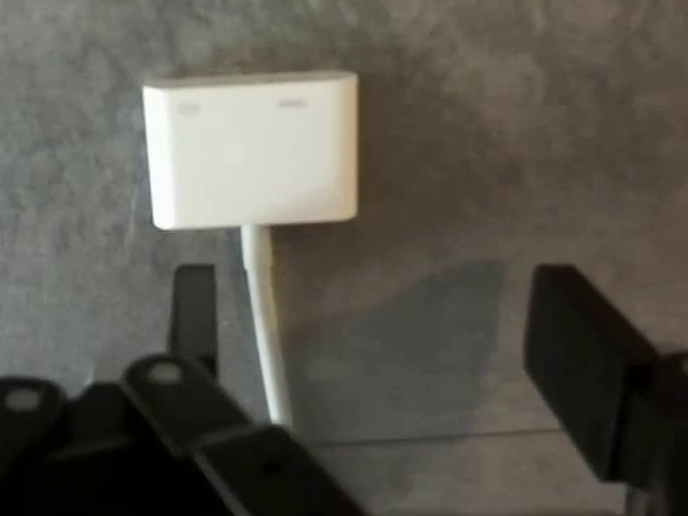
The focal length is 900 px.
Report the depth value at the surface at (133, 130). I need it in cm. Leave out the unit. 16.3
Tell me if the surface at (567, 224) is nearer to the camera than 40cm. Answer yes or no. yes
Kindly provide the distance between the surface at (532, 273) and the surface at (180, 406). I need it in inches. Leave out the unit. 3.7
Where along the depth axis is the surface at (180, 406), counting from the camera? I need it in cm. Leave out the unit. 11.4
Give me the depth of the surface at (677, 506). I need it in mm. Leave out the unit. 96
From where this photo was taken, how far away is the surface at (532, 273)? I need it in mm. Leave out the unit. 187
